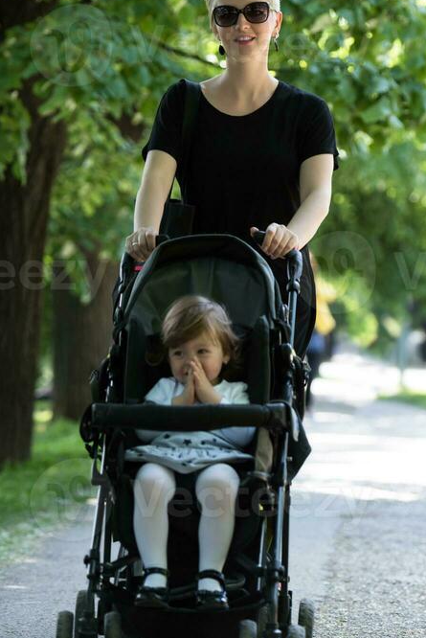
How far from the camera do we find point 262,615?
463 cm

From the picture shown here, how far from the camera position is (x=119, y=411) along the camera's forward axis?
176 inches

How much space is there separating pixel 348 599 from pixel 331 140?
94.5 inches

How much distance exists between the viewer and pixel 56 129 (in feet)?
40.1

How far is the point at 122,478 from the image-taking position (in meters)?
4.58

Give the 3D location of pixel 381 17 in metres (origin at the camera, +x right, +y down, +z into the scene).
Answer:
(1.28, -2.28, 10.89)

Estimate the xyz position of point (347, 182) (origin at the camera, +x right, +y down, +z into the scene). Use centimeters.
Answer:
(213, -216, 2285)

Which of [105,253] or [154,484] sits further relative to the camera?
[105,253]

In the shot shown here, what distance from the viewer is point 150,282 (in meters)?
4.99

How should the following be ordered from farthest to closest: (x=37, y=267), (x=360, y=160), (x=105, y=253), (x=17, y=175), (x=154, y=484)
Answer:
1. (x=360, y=160)
2. (x=105, y=253)
3. (x=37, y=267)
4. (x=17, y=175)
5. (x=154, y=484)

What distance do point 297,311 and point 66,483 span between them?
6856mm

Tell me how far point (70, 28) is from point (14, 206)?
2.35m

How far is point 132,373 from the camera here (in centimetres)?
480

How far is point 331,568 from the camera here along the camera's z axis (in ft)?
24.5

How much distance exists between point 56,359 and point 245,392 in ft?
48.9

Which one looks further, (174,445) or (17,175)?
(17,175)

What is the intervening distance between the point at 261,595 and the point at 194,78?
7.45m

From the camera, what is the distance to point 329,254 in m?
24.9

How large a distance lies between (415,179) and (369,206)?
4.11 m

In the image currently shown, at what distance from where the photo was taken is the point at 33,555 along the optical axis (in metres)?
8.01

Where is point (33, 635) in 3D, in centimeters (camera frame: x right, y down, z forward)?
(-71, 125, 576)

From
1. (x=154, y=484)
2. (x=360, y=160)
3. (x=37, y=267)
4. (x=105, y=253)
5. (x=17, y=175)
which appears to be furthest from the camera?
(x=360, y=160)

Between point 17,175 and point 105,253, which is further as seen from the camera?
point 105,253
